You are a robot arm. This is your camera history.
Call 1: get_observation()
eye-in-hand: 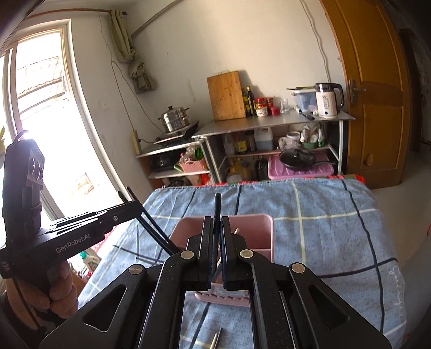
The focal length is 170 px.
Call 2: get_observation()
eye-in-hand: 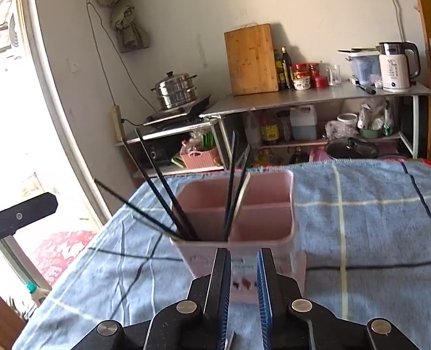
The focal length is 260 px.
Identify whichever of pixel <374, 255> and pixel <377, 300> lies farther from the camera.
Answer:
pixel <374, 255>
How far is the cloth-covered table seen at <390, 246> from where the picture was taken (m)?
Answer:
0.298
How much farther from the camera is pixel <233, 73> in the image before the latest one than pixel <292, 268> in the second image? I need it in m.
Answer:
0.956
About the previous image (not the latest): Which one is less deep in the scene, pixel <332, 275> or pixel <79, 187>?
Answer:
pixel <332, 275>
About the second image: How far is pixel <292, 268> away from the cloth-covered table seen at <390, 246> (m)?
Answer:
0.167
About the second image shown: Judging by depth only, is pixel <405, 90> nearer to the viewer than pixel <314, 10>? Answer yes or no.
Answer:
Yes.
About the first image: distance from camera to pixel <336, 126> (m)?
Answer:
1.027
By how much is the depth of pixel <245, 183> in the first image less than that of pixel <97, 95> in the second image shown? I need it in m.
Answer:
0.935
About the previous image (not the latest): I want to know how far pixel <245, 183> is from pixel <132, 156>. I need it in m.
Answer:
1.276
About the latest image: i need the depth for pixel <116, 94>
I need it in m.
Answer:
1.603
